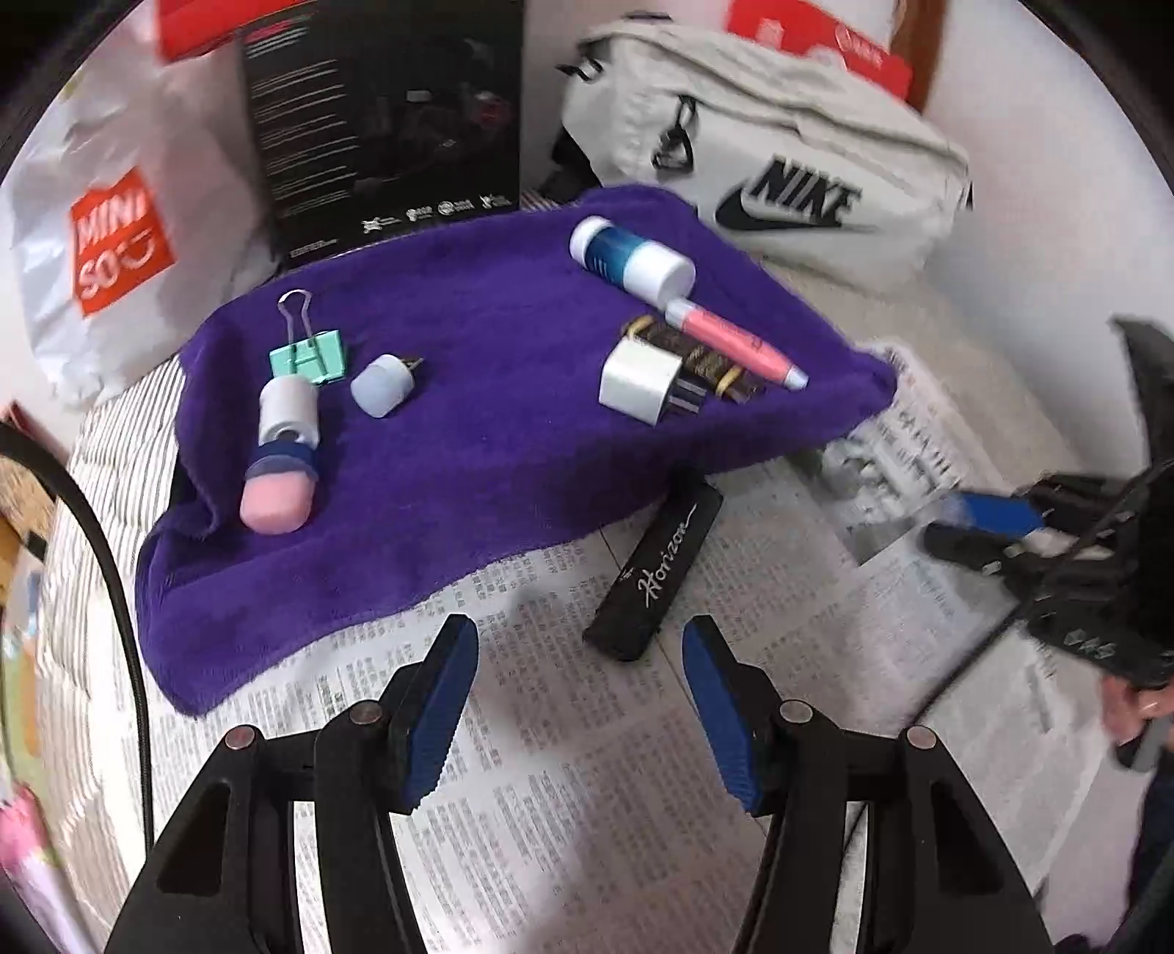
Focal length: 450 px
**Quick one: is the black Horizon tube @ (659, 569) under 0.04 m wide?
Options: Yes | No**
Yes

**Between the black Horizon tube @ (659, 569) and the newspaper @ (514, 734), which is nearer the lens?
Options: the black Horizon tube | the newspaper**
the newspaper

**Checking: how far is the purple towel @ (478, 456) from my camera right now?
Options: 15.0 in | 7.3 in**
7.3 in

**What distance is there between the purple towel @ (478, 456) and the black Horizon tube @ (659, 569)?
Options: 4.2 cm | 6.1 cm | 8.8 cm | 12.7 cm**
8.8 cm

